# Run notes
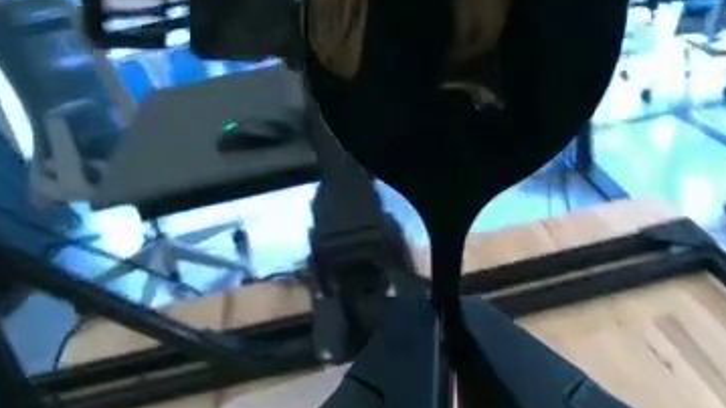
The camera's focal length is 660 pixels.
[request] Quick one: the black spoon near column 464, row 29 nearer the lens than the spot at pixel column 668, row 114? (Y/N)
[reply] Y
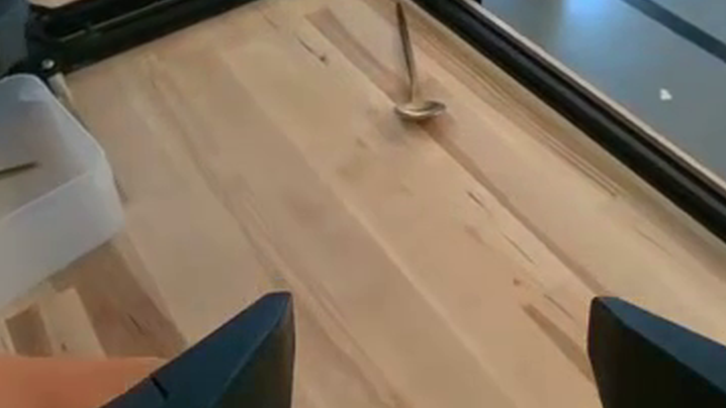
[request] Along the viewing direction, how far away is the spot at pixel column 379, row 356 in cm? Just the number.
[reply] 38
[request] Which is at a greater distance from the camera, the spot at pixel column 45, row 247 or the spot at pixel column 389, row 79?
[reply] spot at pixel column 389, row 79
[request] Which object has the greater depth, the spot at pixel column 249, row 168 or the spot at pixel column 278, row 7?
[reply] spot at pixel column 278, row 7
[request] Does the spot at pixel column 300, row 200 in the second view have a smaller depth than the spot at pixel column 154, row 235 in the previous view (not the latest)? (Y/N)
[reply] Y
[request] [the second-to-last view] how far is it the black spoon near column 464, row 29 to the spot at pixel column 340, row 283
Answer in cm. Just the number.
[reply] 57
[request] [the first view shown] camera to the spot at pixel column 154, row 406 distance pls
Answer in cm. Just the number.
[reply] 66
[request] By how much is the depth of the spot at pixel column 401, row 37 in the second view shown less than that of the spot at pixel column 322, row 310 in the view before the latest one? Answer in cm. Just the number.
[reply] 10
